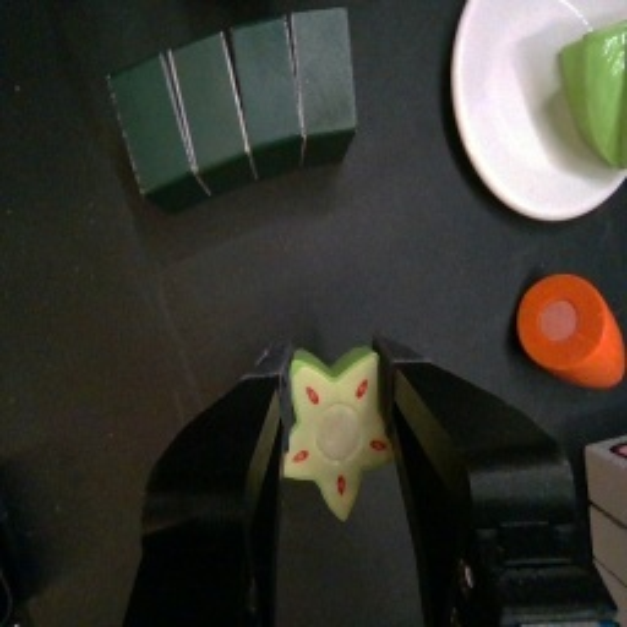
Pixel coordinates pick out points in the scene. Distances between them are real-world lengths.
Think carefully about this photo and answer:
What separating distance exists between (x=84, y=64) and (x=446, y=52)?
0.534ft

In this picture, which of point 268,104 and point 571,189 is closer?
point 268,104

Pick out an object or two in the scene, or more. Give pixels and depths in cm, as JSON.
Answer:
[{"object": "plate", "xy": [518, 123], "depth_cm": 17.8}]

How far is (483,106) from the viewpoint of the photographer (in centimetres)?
17.4

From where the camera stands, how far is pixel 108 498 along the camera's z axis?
6.83 inches

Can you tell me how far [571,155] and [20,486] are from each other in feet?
0.91

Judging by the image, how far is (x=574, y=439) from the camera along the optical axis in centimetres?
19.1

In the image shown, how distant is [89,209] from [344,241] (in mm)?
114

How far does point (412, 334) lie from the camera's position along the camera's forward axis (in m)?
0.18

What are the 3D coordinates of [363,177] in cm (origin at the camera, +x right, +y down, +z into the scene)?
(2.2, -4.6, 17.7)

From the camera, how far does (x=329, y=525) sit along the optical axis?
0.19m

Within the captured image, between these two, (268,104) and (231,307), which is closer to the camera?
(268,104)

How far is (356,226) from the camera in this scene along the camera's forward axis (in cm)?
17.8

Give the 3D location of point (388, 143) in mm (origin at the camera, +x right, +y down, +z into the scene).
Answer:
(34, -58, 178)

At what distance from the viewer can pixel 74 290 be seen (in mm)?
169

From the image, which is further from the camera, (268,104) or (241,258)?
(241,258)

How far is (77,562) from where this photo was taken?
174 mm
